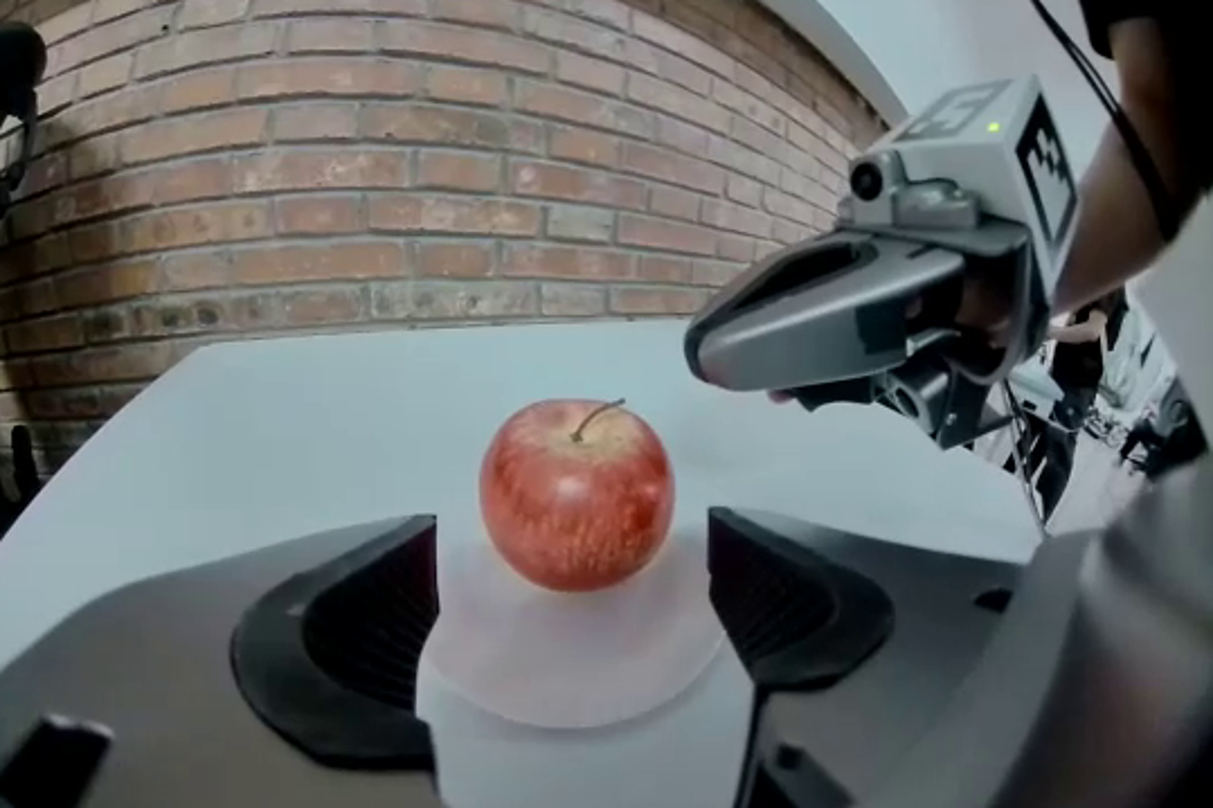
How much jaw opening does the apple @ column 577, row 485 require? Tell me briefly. Close to 7.0 centimetres.
